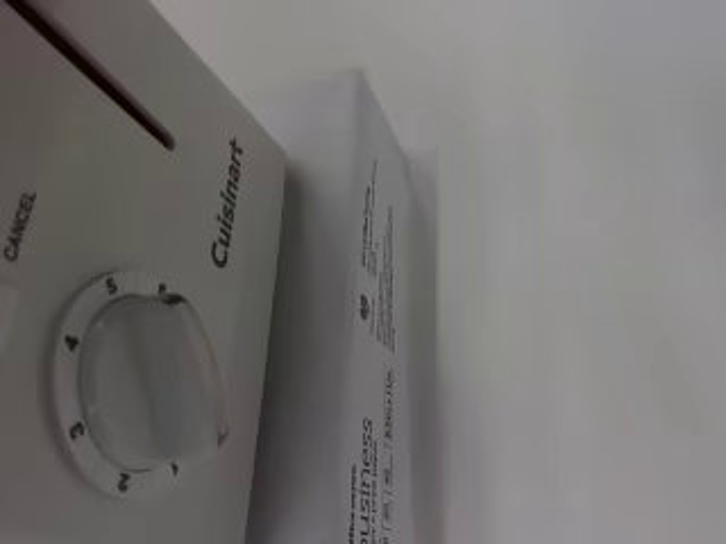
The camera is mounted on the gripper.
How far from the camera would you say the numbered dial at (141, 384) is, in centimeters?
15.8 centimeters
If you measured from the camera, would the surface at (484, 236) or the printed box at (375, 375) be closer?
the printed box at (375, 375)
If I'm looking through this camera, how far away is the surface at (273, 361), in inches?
8.4 inches
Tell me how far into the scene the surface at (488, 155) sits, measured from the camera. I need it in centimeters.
29.0 centimeters
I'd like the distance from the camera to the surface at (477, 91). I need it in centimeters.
30.8 centimeters
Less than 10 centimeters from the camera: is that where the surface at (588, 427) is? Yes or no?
no
